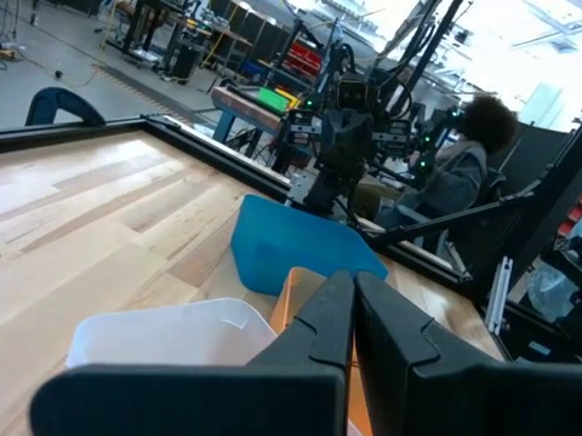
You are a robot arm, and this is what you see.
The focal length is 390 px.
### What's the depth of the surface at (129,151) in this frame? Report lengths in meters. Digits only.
0.644

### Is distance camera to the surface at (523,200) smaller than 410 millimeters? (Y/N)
N.

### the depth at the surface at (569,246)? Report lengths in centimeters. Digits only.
76.8

